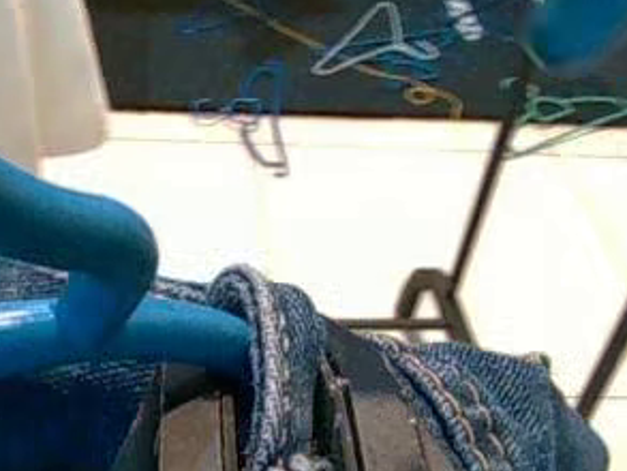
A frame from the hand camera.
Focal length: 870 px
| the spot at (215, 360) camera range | 3.3 in |
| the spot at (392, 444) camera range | 3.1 in |
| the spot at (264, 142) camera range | 55.2 in |
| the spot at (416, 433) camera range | 3.1 in |
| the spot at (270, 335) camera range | 3.3 in |
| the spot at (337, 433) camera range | 3.1 in |
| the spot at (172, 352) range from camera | 3.2 in |
